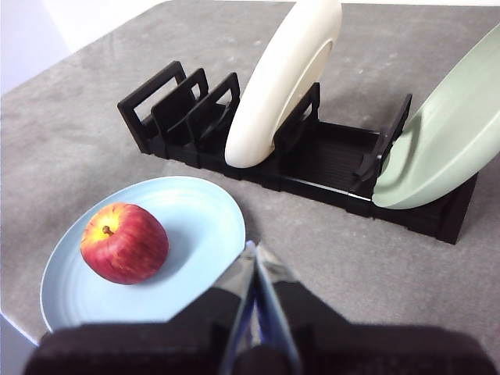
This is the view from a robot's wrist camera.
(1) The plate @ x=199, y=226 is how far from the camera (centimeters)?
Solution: Roughly 37.5 centimeters
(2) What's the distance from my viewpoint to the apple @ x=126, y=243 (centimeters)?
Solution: Roughly 30.0 centimeters
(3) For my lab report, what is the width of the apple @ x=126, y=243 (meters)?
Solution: Roughly 0.076 meters
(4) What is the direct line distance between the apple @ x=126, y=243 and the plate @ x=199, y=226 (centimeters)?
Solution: Roughly 9.1 centimeters
